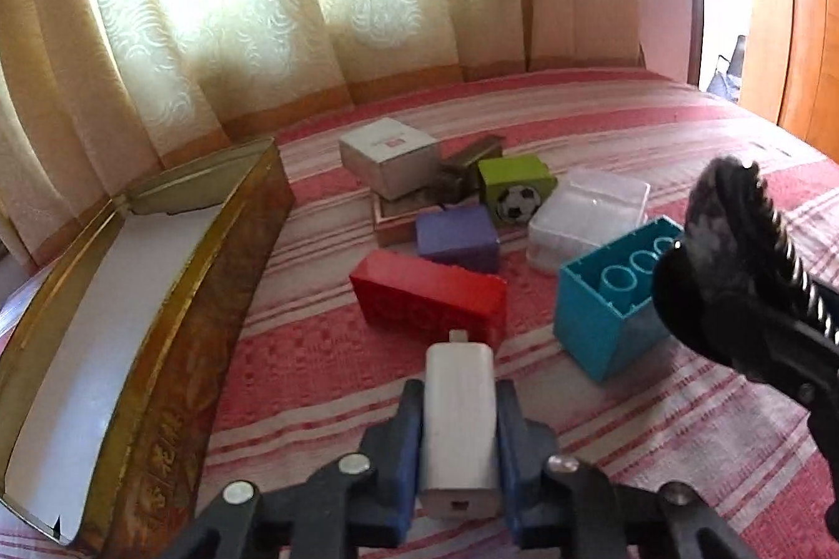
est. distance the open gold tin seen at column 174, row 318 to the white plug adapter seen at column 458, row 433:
12.3 cm
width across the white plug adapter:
1.9 cm
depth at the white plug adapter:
9.5 cm
